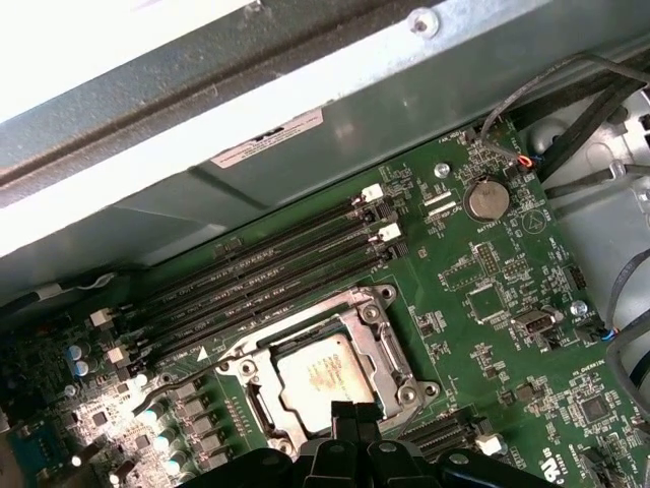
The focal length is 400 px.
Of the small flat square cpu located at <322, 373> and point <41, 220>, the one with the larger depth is the small flat square cpu located at <322, 373>.
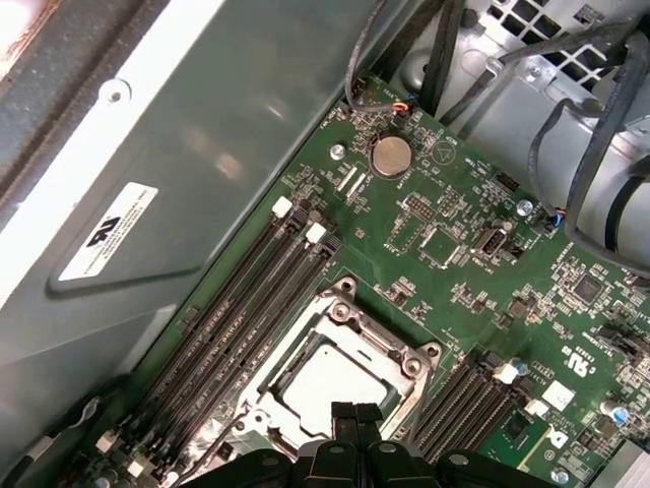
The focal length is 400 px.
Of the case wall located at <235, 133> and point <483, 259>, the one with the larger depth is point <483, 259>.
